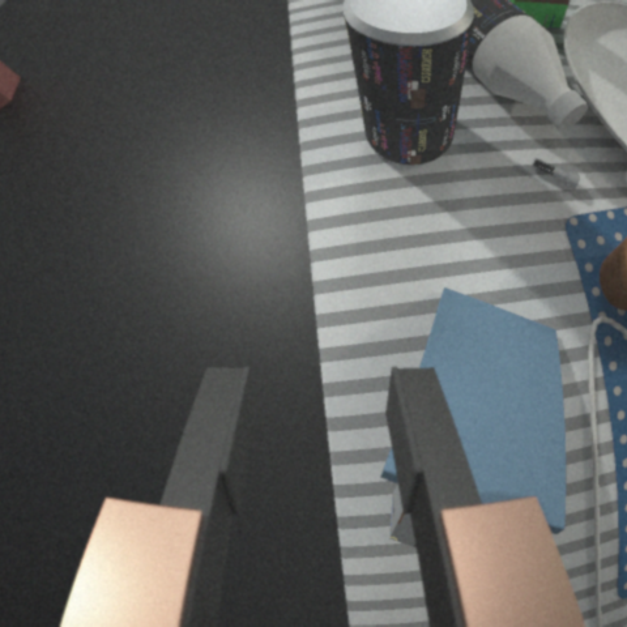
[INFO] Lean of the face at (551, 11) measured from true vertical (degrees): 0
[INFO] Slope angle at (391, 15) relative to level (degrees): 0
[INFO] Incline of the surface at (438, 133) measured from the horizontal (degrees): 90
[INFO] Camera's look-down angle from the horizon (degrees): 75
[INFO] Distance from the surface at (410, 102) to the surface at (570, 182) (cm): 13
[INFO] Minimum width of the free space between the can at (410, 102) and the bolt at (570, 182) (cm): 6
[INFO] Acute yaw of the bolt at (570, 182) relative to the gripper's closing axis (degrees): 26
